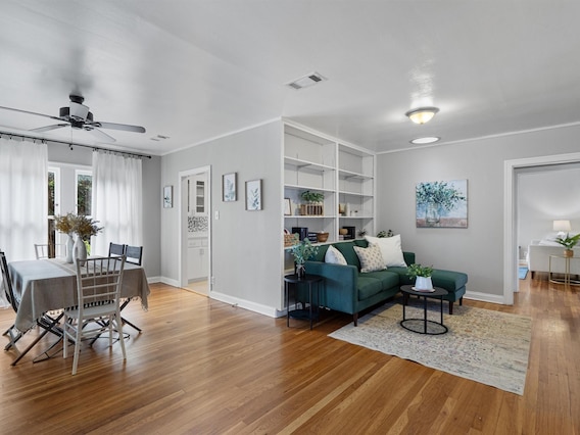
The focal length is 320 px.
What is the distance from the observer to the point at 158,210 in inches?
251

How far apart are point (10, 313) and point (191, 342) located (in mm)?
2862

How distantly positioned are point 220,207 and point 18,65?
292 centimetres

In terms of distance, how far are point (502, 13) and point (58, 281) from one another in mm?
3945

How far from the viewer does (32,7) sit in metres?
1.89

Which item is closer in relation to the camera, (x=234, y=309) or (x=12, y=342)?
(x=12, y=342)

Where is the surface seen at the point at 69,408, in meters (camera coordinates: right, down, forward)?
(-1.51, 1.31, 2.14)

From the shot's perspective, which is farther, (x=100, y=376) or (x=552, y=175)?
(x=552, y=175)

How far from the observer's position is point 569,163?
453cm

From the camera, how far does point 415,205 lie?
5.79m

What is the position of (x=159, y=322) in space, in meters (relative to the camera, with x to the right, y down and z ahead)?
(-1.63, 1.31, 3.94)

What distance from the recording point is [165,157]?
629cm

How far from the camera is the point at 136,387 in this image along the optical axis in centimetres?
243

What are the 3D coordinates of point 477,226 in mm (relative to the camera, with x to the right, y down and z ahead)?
(2945, 137, 5167)

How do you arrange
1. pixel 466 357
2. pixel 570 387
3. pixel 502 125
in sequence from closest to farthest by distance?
pixel 570 387, pixel 466 357, pixel 502 125

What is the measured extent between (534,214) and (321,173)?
7.38 meters

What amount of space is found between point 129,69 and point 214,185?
2535 mm

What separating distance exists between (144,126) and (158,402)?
140 inches

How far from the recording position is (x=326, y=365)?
112 inches

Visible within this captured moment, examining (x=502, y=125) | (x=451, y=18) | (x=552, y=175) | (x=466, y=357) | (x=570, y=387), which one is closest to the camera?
(x=451, y=18)

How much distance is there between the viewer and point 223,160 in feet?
16.4

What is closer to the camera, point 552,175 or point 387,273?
point 387,273

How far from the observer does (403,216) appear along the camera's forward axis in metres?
5.93
